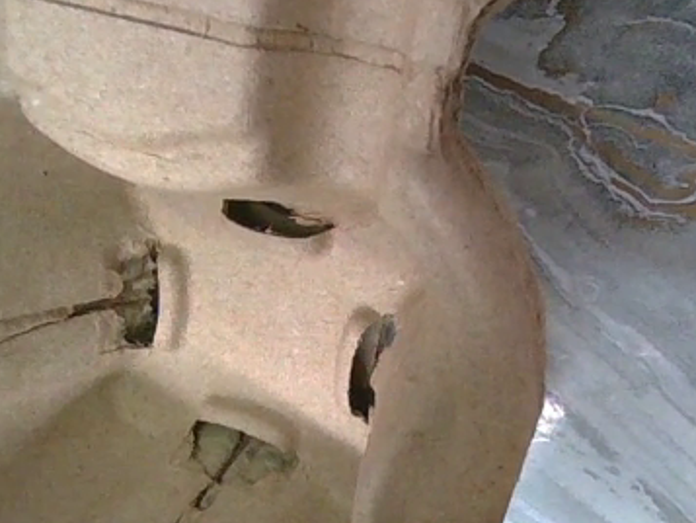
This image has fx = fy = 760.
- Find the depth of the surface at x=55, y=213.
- 12.5 centimeters
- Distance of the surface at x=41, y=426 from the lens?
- 13.4 centimeters
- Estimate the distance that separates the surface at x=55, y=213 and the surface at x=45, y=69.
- 4.2 centimeters
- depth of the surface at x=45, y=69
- 8.7 centimeters
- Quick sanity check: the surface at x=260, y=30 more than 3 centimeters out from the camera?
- yes
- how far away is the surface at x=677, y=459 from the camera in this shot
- 13.3 centimeters
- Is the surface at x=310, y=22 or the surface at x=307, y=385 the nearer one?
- the surface at x=310, y=22
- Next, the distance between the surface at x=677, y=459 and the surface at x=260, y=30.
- 10.6 centimeters
